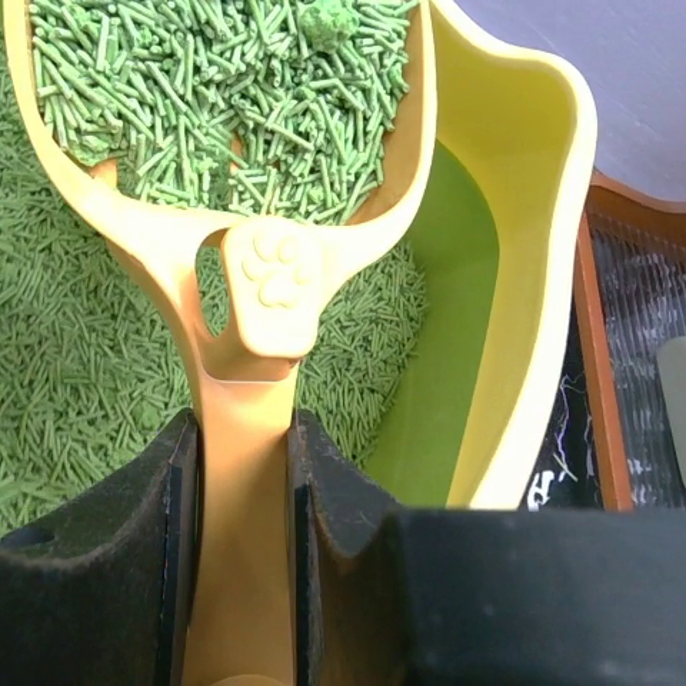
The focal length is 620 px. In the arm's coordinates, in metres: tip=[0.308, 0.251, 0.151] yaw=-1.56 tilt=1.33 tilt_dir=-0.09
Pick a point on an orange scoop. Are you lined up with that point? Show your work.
Orange scoop: at (277, 279)
Where the gripper would land if lowered straight down: (244, 422)
Error right in the image: about -0.010 m, ignoring height (the point only appears right of the landing spot because of the viewpoint)
Error up in the image: about 0.013 m
Image right, in the arm's axes = (cos(yaw), sin(yaw)) = (cos(-1.56), sin(-1.56)) = (0.011, -1.000)
Image up, in the arm's axes = (-sin(yaw), cos(yaw)) = (1.000, 0.011)
Move = error right * image right + error up * image up = -0.010 * (0.011, -1.000) + 0.013 * (1.000, 0.011) = (0.013, 0.010) m
Goal = tip + move = (0.308, 0.251) + (0.013, 0.010) = (0.321, 0.261) m
Distance to move = sqrt(0.013^2 + 0.010^2) = 0.016 m
Lined up (within 0.02 m)? 0.016 < 0.02, so yes
